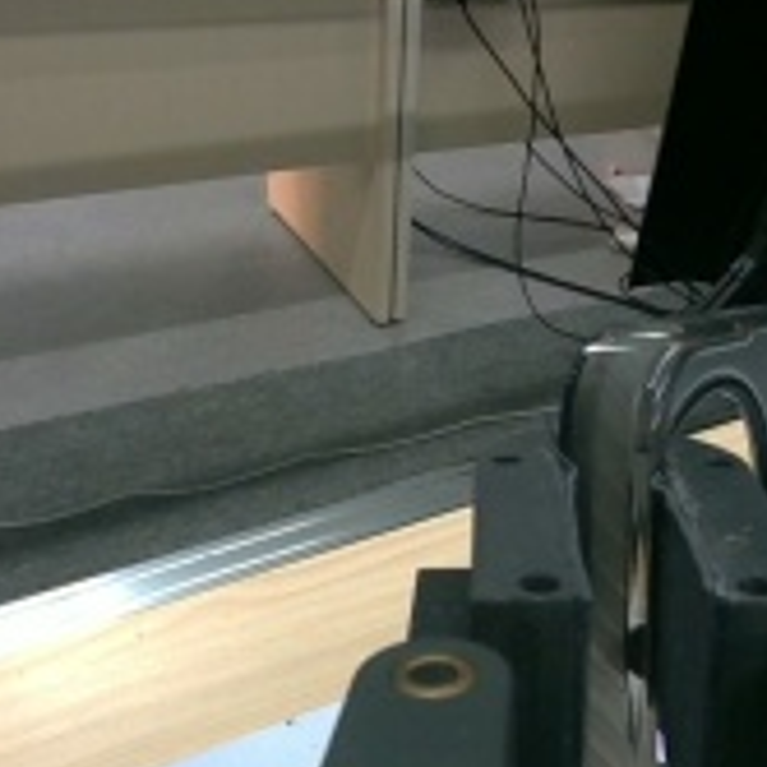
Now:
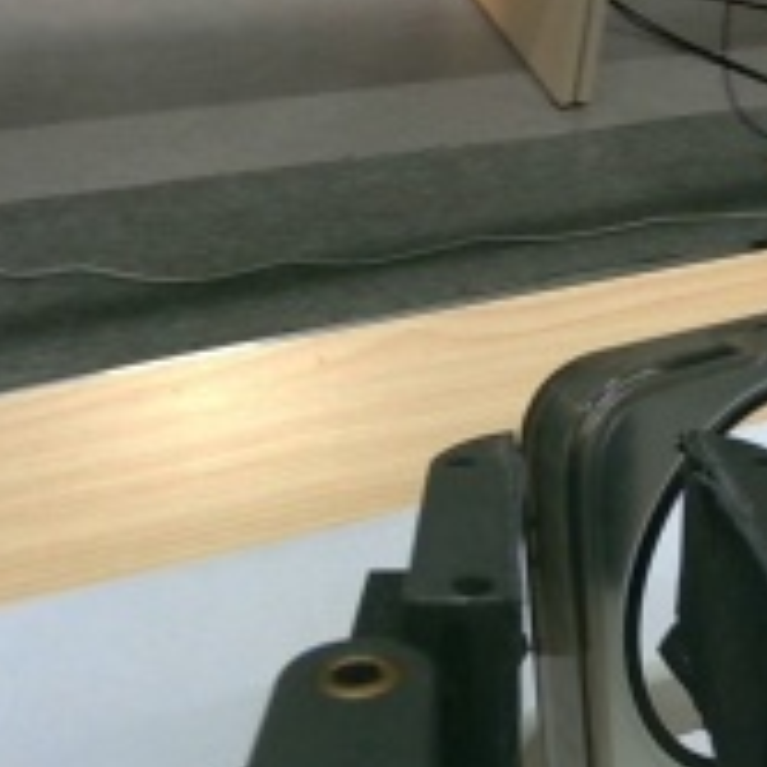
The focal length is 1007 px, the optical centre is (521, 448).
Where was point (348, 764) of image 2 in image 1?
on the gripper
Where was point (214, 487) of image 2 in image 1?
[55, 751]
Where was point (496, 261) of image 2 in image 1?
[330, 473]
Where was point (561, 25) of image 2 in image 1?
[372, 254]
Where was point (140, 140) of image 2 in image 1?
out of view
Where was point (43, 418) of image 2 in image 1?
out of view
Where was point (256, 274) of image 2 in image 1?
[98, 510]
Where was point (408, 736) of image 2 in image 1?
on the gripper
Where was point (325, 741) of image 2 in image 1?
on the gripper
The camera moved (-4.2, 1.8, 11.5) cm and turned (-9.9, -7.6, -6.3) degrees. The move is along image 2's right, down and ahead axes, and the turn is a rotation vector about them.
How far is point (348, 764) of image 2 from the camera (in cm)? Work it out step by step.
Same point in image 1: it moves with the camera, so can't triangulate
Depth by eye ≈ 6.2 cm
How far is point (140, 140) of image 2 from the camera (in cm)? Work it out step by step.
Same point in image 1: out of view, so can't triangulate
Depth by eye ≈ 155.6 cm
